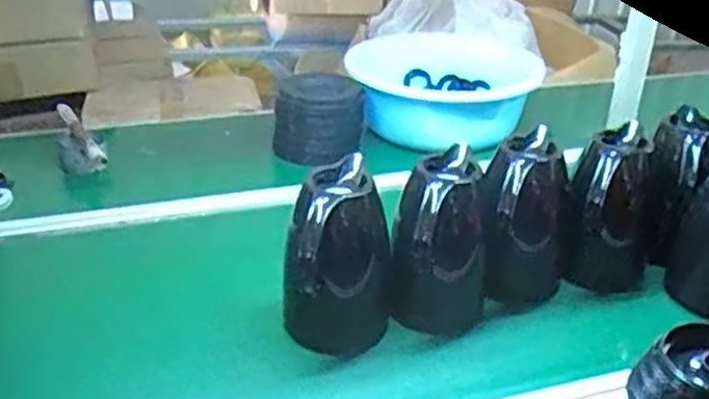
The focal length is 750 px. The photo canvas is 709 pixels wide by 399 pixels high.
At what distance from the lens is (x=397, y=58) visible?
1583mm

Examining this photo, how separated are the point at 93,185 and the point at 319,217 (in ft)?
2.112

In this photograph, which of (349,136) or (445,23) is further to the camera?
(445,23)

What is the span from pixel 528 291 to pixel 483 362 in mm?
149

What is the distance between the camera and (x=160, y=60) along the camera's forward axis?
2046 mm

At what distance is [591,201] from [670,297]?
18.7cm

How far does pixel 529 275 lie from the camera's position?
0.995m

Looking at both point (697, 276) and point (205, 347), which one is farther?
point (697, 276)

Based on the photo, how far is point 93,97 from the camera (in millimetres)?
1792

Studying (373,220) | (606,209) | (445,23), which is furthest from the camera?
(445,23)

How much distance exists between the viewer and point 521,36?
82.19 inches

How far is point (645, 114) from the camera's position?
134.8cm

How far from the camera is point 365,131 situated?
4.549 ft

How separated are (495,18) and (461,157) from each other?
1.311m

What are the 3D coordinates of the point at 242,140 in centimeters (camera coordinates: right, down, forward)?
(-21.5, -11.3, 145.1)

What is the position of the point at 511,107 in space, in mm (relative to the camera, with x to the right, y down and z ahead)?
(291, -170, 1391)

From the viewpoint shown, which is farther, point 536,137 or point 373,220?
point 536,137

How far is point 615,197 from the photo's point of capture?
0.972 m

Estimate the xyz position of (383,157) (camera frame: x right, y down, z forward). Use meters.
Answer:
(0.054, -0.080, 1.424)

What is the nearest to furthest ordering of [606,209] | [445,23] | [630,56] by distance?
[606,209], [630,56], [445,23]

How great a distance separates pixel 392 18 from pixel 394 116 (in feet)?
2.975

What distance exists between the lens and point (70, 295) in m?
0.948

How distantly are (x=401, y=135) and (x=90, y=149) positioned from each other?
54.7cm
